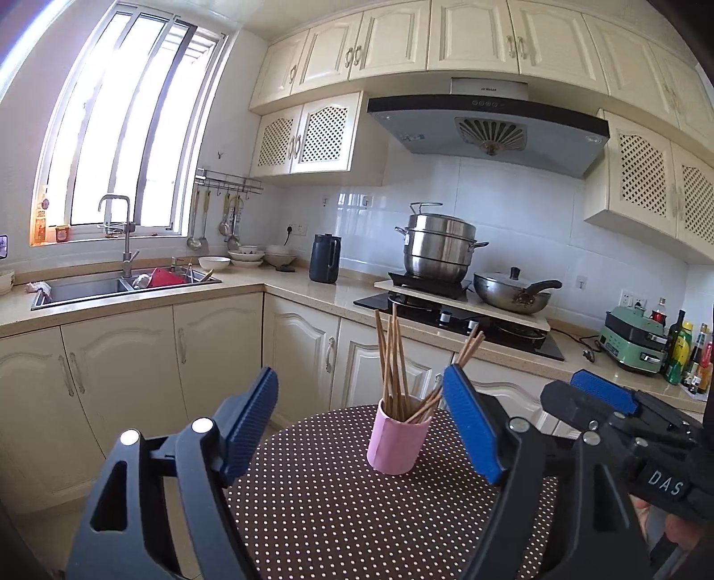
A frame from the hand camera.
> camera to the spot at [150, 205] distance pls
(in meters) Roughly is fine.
Depth: 1.08 m.
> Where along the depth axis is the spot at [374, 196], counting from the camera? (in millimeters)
1446 mm or so.
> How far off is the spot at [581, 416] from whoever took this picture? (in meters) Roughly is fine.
Around 0.08 m.
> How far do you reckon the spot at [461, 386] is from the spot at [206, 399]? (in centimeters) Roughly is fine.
They're about 114 cm apart.
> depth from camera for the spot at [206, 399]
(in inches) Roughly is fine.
Roughly 37 in from the viewpoint.
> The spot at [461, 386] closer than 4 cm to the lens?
nope
